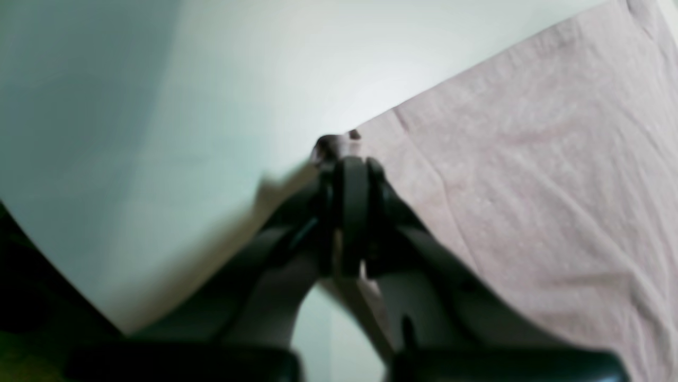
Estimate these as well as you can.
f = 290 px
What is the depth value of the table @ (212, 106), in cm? 13.7
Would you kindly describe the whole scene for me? A black gripper reaches in from the bottom of the picture, with its tips at the edge of a pale pinkish-grey cloth. The cloth lies across the right side of a smooth, pale surface, and the lower left corner beyond that surface is dark.
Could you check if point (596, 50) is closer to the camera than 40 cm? yes
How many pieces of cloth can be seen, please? Just one
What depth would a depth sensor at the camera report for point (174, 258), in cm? 12.8
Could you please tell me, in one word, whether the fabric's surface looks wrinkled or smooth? Wrinkled
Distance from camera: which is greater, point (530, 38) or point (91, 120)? point (530, 38)
